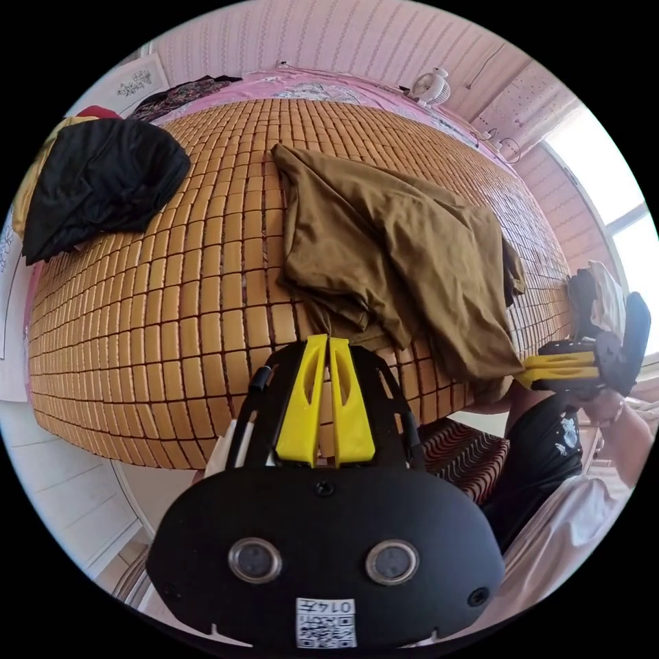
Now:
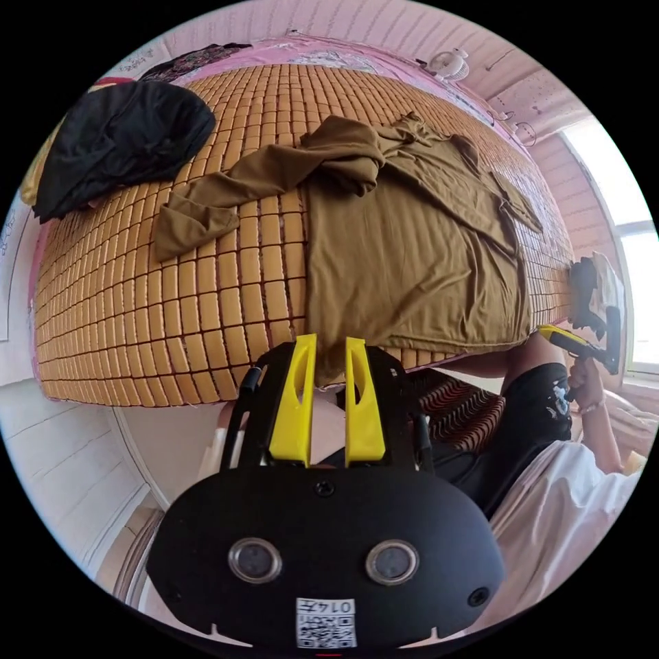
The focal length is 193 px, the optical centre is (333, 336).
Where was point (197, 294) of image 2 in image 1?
[162, 358]
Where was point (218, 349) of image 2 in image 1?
[183, 417]
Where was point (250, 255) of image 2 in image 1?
[211, 318]
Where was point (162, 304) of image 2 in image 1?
[132, 363]
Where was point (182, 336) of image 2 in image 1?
[151, 398]
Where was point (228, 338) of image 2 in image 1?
[192, 406]
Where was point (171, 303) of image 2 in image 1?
[140, 364]
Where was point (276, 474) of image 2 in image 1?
on the gripper
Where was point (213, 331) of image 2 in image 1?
[177, 398]
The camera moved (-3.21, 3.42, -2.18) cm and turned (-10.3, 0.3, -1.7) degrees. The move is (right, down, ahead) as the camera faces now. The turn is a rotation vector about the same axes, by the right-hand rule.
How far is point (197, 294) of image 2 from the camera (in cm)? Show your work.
Match in image 1: (162, 358)
Lens distortion: too large to triangulate
Depth by eye: about 17.5 cm
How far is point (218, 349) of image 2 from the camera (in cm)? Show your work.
Match in image 1: (183, 417)
Lens distortion: too large to triangulate
Depth by eye: about 18.0 cm
